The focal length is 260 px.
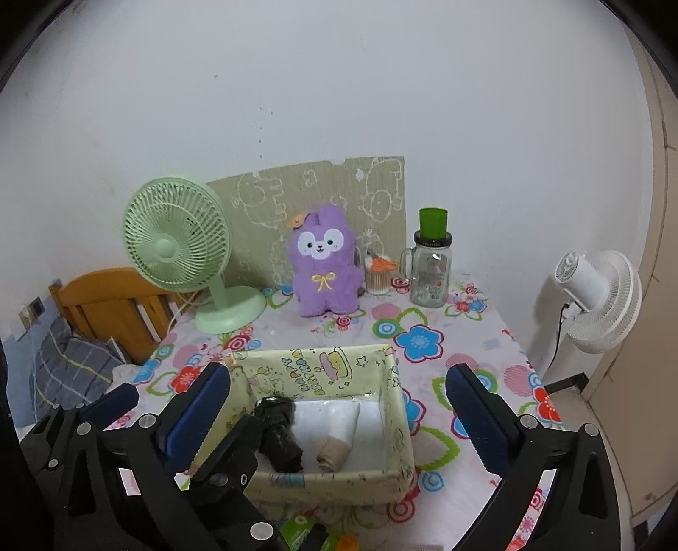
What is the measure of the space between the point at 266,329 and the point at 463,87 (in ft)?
2.177

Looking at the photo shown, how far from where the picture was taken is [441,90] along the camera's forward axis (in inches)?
16.66

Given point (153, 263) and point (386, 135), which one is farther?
point (386, 135)

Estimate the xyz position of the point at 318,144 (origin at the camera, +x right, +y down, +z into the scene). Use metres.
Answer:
(-0.043, -0.274, 0.496)

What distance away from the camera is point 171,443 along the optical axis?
0.181 feet

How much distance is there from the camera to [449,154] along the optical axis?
1.603ft

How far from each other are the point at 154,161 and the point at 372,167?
542 millimetres

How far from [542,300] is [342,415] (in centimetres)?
73.8

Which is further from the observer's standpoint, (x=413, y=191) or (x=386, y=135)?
(x=413, y=191)

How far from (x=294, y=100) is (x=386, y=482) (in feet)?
2.013

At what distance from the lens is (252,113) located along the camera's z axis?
461 mm

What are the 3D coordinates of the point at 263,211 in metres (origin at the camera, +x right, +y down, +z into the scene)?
(-0.171, -0.145, 0.564)

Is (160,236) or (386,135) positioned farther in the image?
(386,135)

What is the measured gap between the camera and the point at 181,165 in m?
0.505

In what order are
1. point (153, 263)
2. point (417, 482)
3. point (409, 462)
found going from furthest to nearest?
1. point (153, 263)
2. point (417, 482)
3. point (409, 462)

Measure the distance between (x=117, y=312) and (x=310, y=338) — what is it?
2.520 ft

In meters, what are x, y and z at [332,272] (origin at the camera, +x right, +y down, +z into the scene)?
(-0.012, -0.006, 0.486)

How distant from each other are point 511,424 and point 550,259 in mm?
767

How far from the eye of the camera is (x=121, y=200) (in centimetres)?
53.2

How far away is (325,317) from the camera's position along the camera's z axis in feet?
1.643

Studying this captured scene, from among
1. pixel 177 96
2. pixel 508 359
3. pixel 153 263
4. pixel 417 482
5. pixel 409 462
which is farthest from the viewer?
pixel 177 96

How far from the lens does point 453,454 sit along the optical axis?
225 millimetres

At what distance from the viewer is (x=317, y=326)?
18.86 inches
